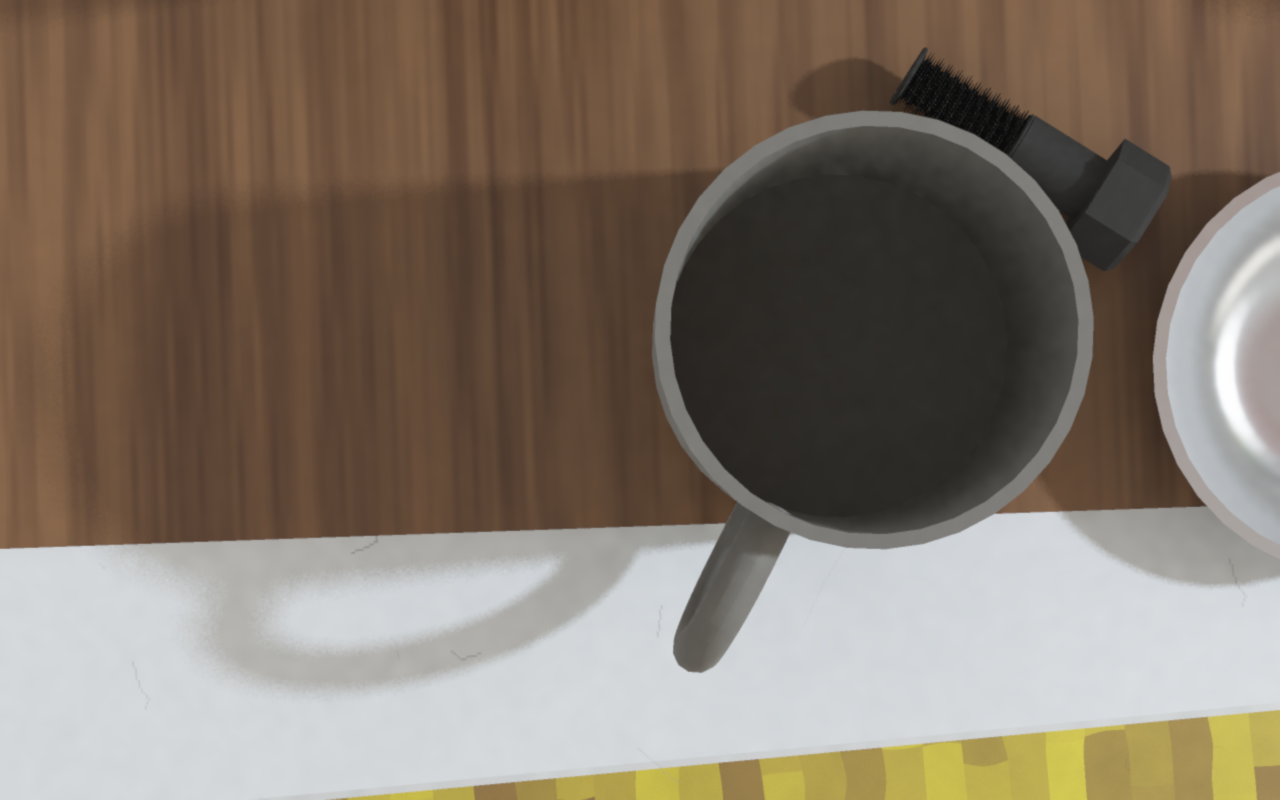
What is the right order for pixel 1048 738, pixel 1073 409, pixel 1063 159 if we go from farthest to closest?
pixel 1048 738
pixel 1063 159
pixel 1073 409

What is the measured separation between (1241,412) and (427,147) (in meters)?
0.20

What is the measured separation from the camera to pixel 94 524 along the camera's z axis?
60.9 cm

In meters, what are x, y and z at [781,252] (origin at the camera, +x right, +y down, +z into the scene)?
(0.033, -0.035, 0.606)

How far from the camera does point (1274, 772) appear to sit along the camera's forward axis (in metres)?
1.38

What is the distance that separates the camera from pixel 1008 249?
567mm

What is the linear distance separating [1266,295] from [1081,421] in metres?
0.05

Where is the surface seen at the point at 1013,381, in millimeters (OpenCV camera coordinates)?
(85, -4, 589)

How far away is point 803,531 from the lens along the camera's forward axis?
1.665 feet

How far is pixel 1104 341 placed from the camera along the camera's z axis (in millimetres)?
610

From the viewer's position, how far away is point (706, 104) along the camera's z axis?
2.003 ft

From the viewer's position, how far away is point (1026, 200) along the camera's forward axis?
0.51 metres

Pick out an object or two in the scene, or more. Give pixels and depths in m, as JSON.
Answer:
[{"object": "mug", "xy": [864, 346], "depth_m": 0.606}]

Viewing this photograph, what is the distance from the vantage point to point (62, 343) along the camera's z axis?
610 millimetres

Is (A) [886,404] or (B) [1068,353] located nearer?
(B) [1068,353]

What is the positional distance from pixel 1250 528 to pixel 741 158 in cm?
16.1

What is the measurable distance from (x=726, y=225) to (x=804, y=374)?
4.0cm
